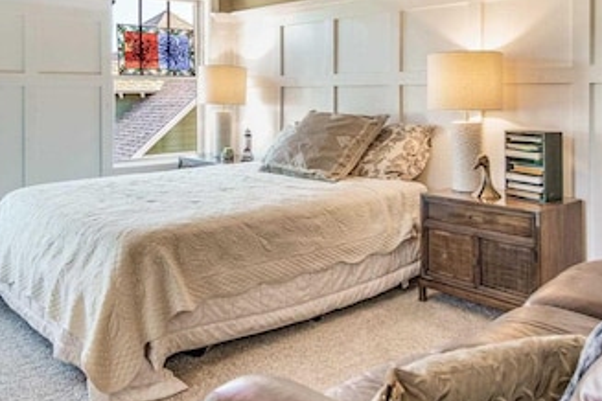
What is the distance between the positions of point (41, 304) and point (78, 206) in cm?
46

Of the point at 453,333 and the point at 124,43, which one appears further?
the point at 124,43

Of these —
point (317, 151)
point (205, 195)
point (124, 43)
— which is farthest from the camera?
point (124, 43)

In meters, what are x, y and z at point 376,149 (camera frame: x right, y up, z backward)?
(0.49, 0.34, -3.76)

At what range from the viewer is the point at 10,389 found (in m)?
2.41

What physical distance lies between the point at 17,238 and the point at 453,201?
2275 mm

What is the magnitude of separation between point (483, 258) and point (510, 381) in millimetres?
2225

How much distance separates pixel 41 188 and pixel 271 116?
86.5 inches

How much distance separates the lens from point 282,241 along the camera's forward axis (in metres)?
2.78

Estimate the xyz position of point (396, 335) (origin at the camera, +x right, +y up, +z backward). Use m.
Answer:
(0.46, -0.64, -2.91)

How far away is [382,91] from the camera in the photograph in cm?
408

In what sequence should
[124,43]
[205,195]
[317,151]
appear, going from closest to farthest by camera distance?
[205,195] → [317,151] → [124,43]

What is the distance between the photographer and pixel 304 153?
12.4 feet

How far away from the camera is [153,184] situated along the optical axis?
3.42m

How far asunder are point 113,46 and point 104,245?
9.27 ft

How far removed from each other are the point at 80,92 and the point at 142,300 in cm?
272

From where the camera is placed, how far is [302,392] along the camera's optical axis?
1042 millimetres

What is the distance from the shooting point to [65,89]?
4.39 m

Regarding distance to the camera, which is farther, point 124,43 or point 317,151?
point 124,43

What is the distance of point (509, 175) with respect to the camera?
10.6ft

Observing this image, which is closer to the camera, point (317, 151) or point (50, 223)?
point (50, 223)

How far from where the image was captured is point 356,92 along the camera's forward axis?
4243 millimetres

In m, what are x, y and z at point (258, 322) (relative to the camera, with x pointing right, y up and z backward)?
(-0.20, -0.55, -2.77)
